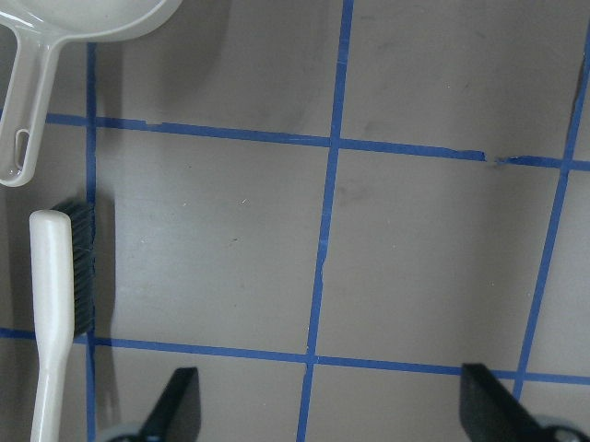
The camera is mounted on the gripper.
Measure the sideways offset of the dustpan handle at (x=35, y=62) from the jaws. Left by 0.225 m.
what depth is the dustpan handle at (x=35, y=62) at 0.345 m.
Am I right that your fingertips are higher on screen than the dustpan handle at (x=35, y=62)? No.
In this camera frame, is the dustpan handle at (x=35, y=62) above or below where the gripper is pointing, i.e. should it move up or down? Up.
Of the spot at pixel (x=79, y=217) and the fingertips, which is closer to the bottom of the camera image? The fingertips.
